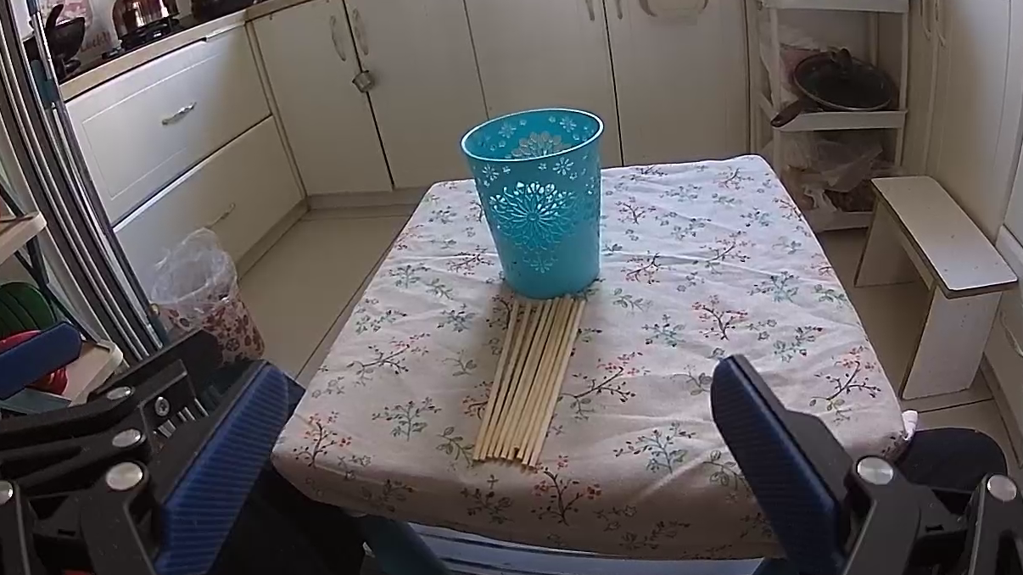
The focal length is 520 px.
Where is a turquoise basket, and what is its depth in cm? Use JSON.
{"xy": [534, 162], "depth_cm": 43.4}
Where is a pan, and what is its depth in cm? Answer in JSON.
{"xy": [831, 81], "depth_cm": 104.3}
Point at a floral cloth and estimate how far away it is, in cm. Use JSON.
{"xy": [713, 265], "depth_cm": 50.6}
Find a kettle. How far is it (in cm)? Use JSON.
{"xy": [143, 5], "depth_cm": 128.7}
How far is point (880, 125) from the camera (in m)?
0.963
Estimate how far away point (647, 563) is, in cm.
59.7
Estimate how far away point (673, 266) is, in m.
0.521
